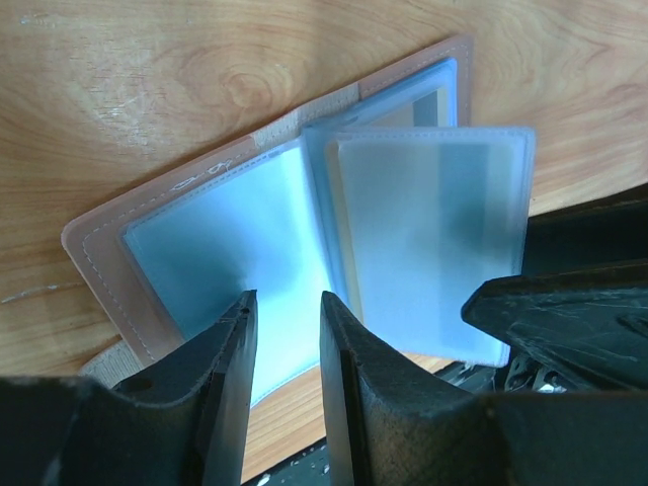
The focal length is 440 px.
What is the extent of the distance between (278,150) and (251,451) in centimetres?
13.0

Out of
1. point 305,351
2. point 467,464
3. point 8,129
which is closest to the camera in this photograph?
point 467,464

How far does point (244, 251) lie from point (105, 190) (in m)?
0.046

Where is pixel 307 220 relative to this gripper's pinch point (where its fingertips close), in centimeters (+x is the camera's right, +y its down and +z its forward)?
(0.7, -2.7, 0.3)

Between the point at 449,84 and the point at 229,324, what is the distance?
11.9 cm

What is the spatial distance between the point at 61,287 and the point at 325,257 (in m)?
0.088

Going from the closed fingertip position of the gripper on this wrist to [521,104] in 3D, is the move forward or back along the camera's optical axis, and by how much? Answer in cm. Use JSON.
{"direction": "forward", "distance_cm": 7.5}

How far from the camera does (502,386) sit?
33.6 cm

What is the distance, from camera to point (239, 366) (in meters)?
0.092

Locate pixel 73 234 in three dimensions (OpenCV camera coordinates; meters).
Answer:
(-0.064, -0.002, 0.107)

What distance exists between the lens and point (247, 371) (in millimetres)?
107

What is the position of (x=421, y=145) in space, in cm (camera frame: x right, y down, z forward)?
(2.7, -2.8, 12.6)

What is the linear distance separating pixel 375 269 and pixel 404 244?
15mm

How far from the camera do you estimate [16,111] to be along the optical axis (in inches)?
3.57

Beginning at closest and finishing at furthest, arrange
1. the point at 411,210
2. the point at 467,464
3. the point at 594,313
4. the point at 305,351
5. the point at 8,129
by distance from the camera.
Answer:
the point at 467,464 < the point at 8,129 < the point at 594,313 < the point at 411,210 < the point at 305,351

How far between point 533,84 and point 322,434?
0.203 metres

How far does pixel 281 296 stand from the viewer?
157 mm

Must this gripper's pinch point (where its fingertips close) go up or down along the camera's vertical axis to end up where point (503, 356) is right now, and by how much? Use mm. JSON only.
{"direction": "down", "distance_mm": 20}

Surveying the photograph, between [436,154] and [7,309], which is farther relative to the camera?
[436,154]

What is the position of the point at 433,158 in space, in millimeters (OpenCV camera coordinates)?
(31, -24, 126)

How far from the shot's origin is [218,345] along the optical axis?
0.303 feet

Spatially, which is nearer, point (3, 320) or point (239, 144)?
point (3, 320)

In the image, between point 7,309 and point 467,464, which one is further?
point 7,309

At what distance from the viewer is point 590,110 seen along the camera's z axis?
0.278 m

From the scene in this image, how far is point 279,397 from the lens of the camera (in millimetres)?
186

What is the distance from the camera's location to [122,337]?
12.6 cm

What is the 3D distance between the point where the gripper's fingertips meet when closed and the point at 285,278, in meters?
0.009
